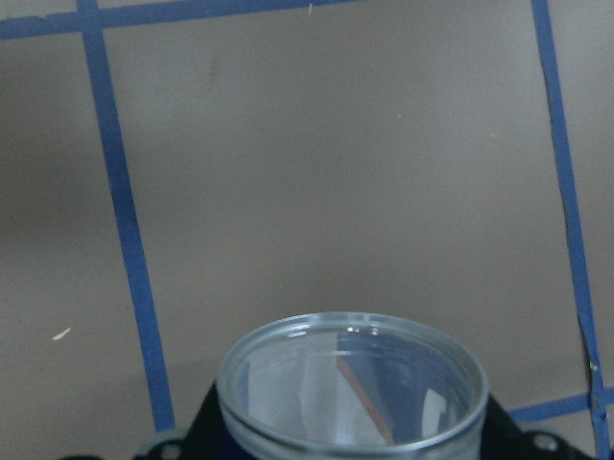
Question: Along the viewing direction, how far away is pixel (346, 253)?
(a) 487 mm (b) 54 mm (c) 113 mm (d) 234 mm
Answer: (d)

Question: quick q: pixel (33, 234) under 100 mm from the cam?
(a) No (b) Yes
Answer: (a)

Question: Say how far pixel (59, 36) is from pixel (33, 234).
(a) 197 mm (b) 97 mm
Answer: (b)

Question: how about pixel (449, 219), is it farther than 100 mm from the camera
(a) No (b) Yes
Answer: (b)

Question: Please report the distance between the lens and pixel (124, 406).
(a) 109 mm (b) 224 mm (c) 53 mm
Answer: (b)

